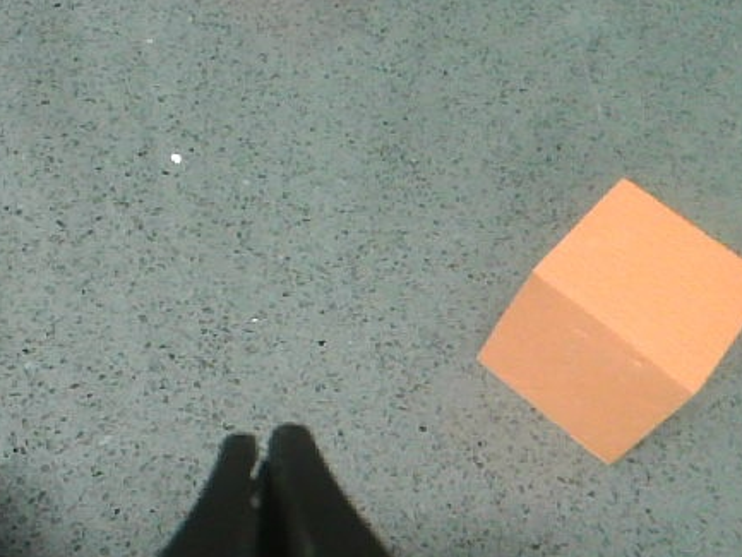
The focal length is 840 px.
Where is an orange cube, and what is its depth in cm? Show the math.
Position in the image: (621, 323)
Opposite edges: (552, 420), (692, 223)
Size in pixels = sqrt((692 - 552)^2 + (420 - 223)^2) = 242 px
Physical size: about 8.4 cm
Depth = focal length * physical size / size in pixels = 840 * 8.4 / 242 = 29.2 cm
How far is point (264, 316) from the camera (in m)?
0.324
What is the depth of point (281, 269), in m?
0.337
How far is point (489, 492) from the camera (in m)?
0.295
